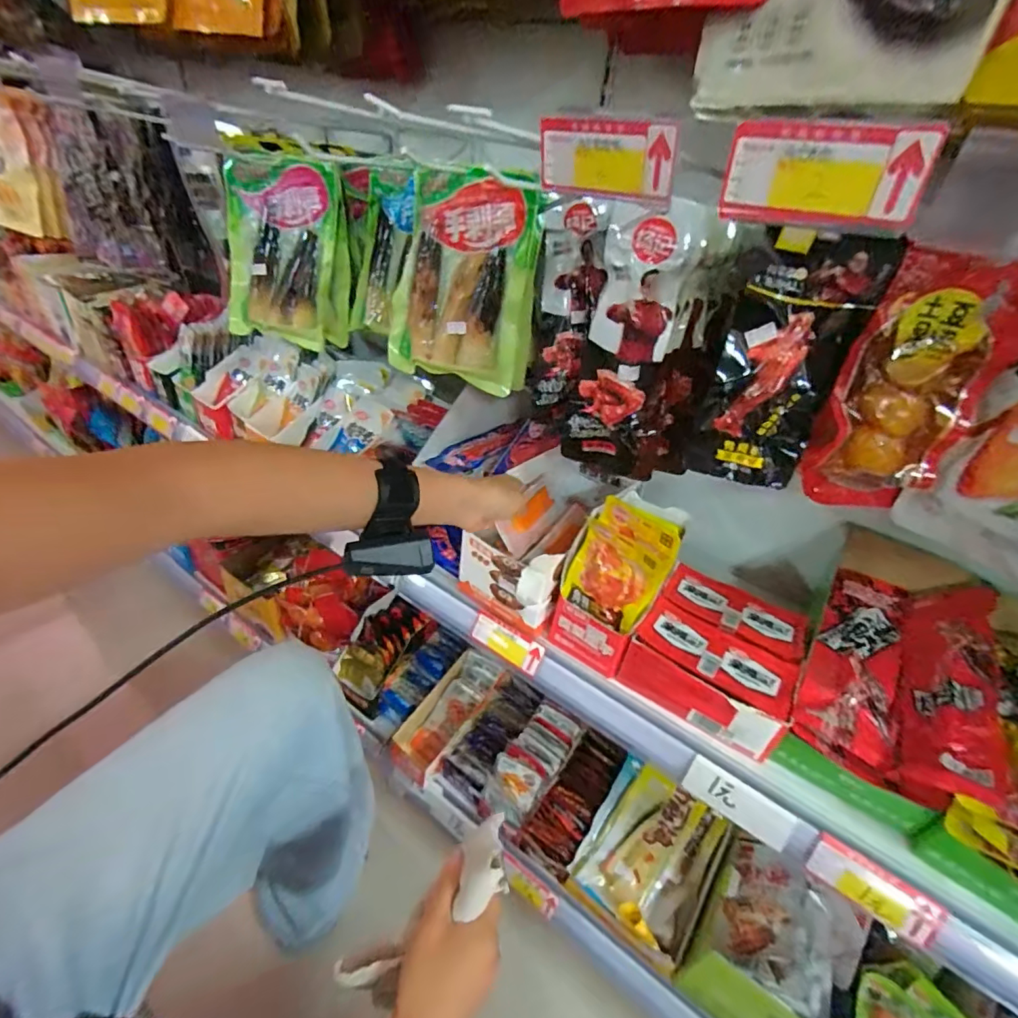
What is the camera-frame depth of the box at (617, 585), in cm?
51.4
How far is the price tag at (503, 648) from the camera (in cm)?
56.1
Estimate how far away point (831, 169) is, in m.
0.248
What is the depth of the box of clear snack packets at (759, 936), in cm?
57.0
